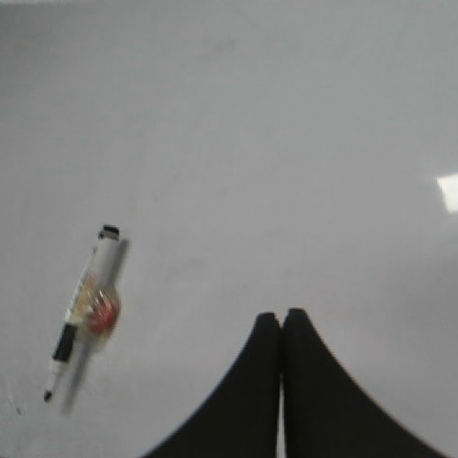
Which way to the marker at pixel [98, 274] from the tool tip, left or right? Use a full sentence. Relative to my fingers, the marker at pixel [98, 274] is on my left.
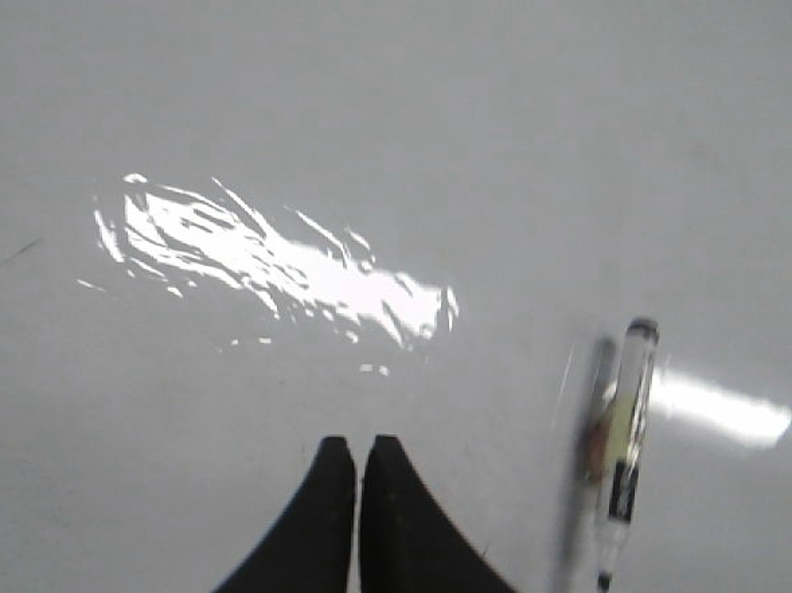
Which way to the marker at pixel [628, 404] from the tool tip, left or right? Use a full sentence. Relative to my fingers, the marker at pixel [628, 404] is on my right.
